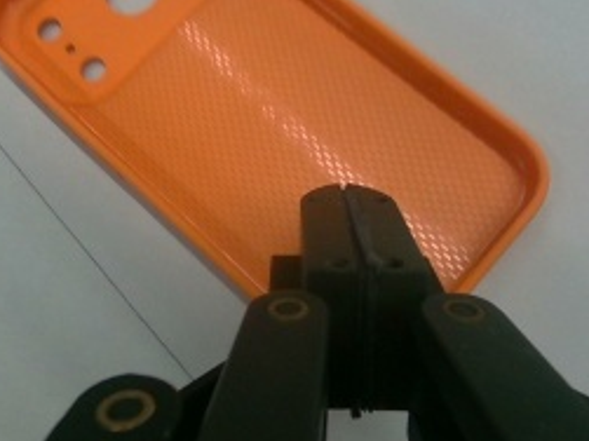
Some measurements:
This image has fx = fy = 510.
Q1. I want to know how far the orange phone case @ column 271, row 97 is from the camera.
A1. About 0.14 metres.

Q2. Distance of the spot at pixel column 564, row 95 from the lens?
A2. About 0.14 metres.

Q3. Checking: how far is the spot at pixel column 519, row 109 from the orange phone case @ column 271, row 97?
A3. About 0.07 metres.

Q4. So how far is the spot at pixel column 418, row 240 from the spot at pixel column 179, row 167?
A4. About 0.07 metres.

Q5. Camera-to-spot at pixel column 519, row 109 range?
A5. About 0.14 metres.

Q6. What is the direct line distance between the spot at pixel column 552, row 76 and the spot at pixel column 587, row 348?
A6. About 0.07 metres.

